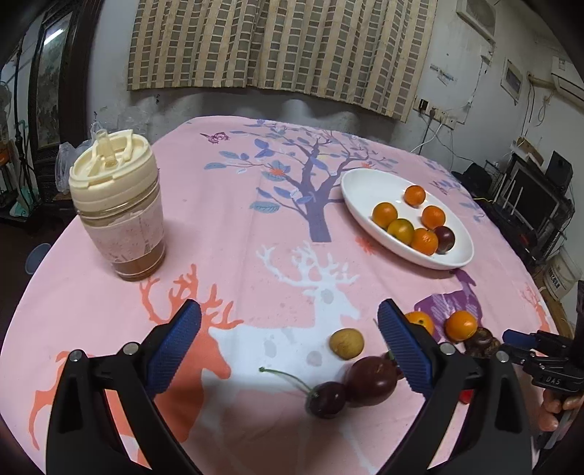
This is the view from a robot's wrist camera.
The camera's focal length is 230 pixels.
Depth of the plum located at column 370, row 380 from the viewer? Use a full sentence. Measured from the camera, the plum located at column 370, row 380 is 0.124 m away.
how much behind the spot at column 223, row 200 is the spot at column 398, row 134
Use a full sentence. The depth of the spot at column 398, row 134 exceeds that of the spot at column 223, row 200 by 0.753 m.
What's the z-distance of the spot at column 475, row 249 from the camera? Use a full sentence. The spot at column 475, row 249 has a depth from the camera of 0.332 m.
